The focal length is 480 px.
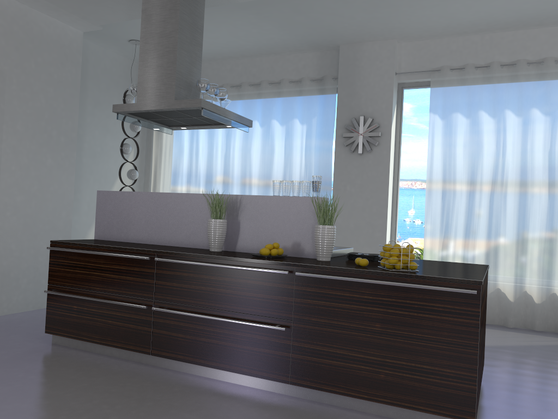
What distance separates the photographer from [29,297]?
5.19 metres

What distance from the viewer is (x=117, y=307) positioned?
3654mm

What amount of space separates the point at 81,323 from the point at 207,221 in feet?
4.15

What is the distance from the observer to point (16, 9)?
194 inches

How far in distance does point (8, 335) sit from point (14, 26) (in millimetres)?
3053

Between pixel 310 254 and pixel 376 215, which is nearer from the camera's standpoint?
pixel 310 254

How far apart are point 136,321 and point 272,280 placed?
45.8 inches

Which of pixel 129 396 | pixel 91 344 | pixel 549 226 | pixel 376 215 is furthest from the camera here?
pixel 376 215

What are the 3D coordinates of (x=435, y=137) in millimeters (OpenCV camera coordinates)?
(1960, -903, 6044)

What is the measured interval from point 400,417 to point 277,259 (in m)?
1.22

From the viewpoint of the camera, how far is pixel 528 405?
3.14 metres

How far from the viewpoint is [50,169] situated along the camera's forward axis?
5363 millimetres

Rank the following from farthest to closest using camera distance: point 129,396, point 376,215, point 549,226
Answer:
point 376,215 > point 549,226 > point 129,396

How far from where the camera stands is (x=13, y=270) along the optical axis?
5005 mm

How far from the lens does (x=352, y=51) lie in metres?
6.44

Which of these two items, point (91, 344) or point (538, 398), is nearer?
point (538, 398)

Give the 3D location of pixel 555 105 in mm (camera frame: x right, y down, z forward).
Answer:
(3129, -1177, 5479)

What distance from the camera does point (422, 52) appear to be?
6.21 m

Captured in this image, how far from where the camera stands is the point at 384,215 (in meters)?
6.18

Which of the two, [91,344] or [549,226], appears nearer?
[91,344]

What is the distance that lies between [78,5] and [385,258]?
4.10 metres

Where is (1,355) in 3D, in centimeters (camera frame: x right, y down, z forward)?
(-207, 109, 361)

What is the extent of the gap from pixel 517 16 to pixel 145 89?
4.11 metres
